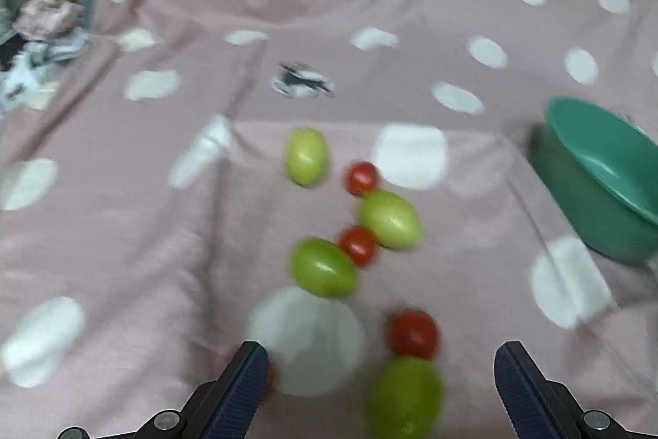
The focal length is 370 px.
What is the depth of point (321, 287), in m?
0.211
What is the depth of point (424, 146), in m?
0.326
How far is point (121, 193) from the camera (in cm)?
23.9
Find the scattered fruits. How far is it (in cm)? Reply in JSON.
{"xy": [363, 246], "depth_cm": 23.6}
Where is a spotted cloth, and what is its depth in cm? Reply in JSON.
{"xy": [89, 198], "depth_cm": 22.7}
